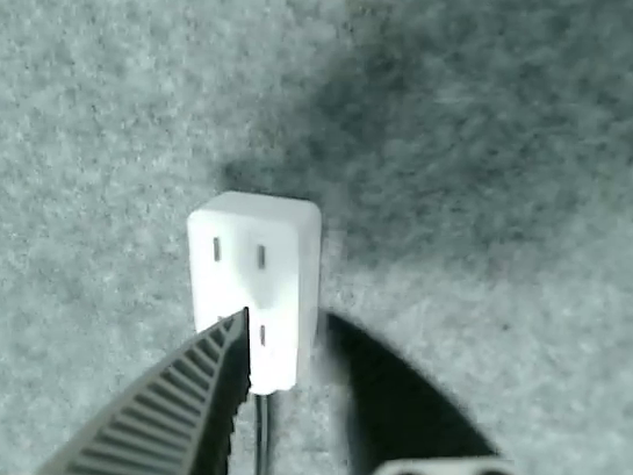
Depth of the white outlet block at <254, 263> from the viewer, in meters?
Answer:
Approximately 0.128 m.
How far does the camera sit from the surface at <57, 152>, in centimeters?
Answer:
Looks like 15.1 cm.
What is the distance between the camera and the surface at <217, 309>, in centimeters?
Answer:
It's roughly 13.8 cm from the lens.
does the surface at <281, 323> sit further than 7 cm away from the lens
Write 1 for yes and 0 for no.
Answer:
1
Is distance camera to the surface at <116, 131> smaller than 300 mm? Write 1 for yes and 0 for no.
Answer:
1
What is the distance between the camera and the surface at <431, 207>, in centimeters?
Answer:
Roughly 12.3 cm.
